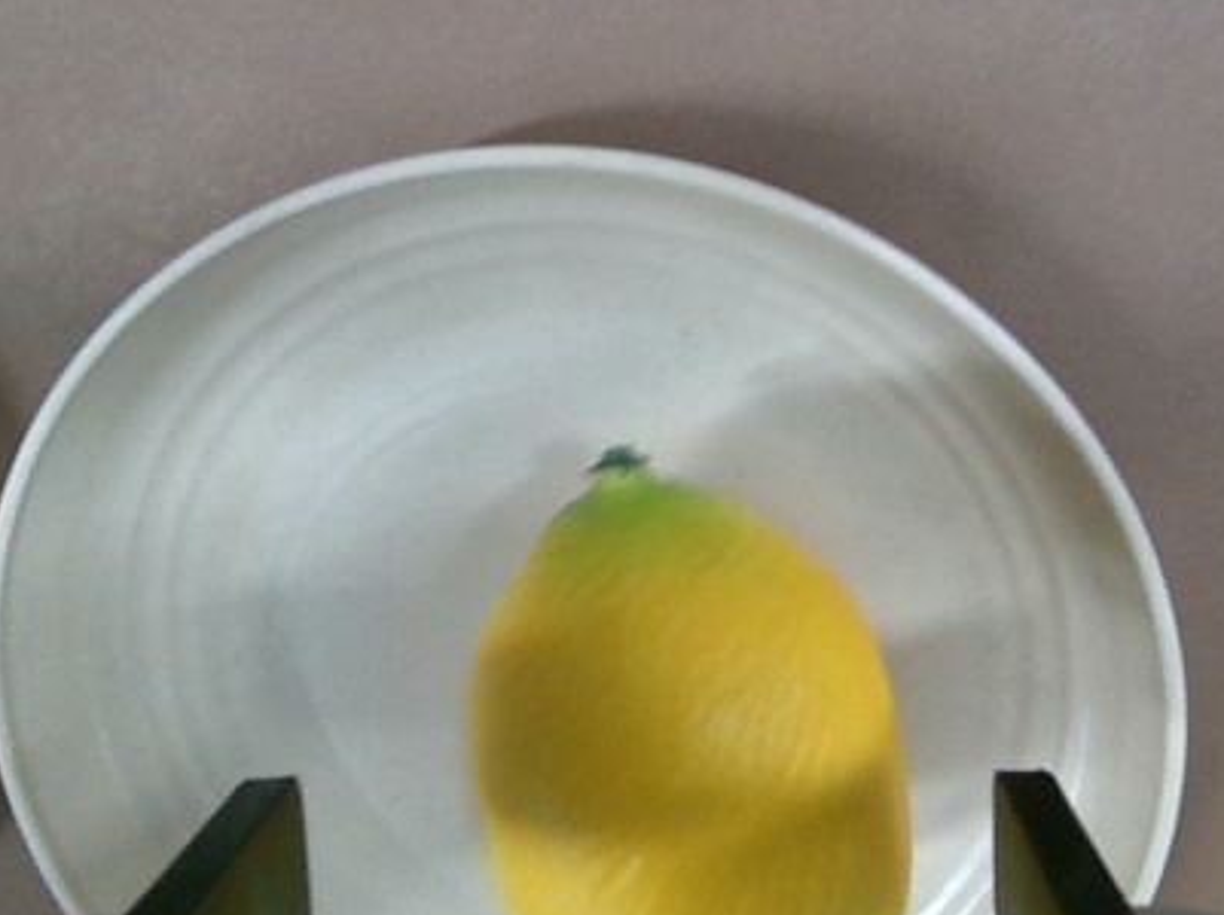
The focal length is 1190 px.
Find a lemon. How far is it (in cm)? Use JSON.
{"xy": [694, 760], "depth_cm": 15.2}
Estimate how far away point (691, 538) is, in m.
0.162
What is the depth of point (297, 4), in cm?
18.9
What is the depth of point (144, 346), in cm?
19.0
